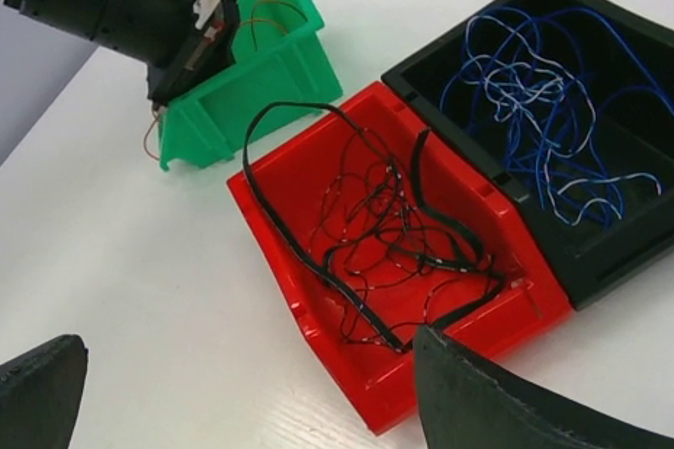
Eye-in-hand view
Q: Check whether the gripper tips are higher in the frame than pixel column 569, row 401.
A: yes
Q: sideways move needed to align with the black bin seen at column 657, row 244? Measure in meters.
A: right by 0.200
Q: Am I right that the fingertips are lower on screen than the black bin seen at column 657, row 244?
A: yes
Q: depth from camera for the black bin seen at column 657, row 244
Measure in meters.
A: 0.282
